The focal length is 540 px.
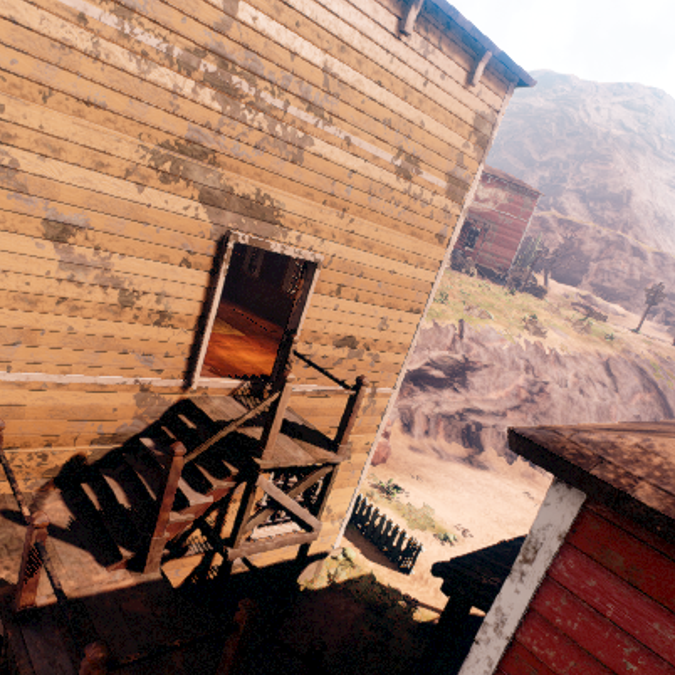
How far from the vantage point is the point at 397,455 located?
2147cm

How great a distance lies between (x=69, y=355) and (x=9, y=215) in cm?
175

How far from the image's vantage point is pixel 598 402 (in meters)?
27.4

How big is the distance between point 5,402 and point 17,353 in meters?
0.64

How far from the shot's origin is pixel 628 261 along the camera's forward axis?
54.5 meters

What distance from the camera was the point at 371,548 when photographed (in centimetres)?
1429

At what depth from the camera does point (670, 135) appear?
253 ft

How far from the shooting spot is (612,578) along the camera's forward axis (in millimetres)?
2554

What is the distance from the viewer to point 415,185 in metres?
9.49

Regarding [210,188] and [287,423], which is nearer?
[210,188]

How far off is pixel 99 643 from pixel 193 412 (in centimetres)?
421

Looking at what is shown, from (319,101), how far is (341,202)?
4.79 ft

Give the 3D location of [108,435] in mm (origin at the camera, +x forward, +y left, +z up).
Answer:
(7311, 3232, -1393)

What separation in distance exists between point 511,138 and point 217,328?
7281 cm

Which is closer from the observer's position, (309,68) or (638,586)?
(638,586)

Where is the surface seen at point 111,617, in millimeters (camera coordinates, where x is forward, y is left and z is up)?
(5257, 2370, -2929)

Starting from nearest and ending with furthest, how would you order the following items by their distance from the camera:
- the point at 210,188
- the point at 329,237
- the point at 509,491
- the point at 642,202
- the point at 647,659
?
the point at 647,659 → the point at 210,188 → the point at 329,237 → the point at 509,491 → the point at 642,202

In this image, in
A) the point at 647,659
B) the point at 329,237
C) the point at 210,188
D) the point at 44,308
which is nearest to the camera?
the point at 647,659

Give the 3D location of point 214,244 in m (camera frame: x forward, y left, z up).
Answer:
(7.38, 1.69, 1.24)

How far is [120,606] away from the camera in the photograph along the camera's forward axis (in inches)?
213

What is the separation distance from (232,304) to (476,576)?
9.61m

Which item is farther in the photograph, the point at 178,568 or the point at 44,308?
the point at 178,568

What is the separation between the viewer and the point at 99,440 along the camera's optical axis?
23.8ft
